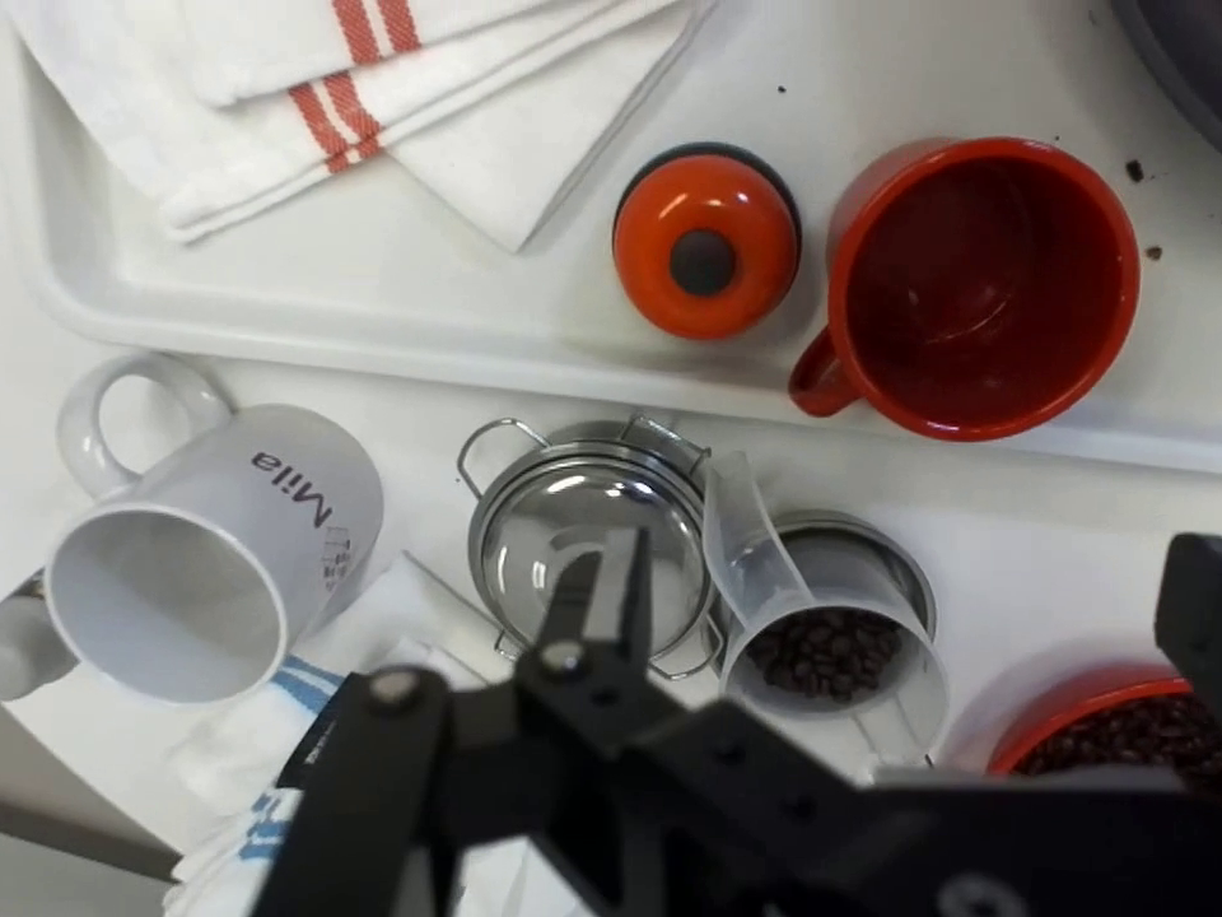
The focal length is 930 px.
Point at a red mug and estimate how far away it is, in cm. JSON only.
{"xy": [987, 291], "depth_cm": 35.8}
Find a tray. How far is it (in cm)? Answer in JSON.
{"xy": [419, 350], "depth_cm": 35.7}
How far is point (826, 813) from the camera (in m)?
0.084
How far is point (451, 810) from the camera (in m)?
0.106
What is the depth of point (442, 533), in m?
0.412
